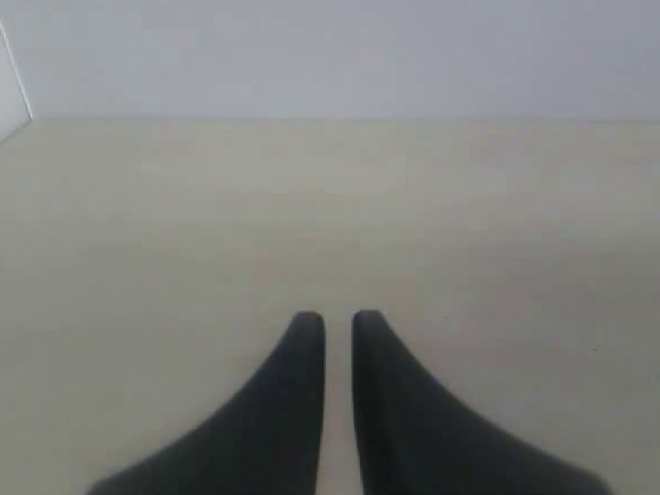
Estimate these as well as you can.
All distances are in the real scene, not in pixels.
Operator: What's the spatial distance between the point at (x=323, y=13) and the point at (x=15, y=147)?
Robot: About 38.1 centimetres.
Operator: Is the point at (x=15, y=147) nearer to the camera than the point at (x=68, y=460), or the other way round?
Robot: The point at (x=68, y=460).
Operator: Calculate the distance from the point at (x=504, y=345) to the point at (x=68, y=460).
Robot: About 26.5 centimetres.
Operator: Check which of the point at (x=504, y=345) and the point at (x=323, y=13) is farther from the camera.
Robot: The point at (x=323, y=13).
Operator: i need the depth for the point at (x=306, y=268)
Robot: About 44.2 centimetres.
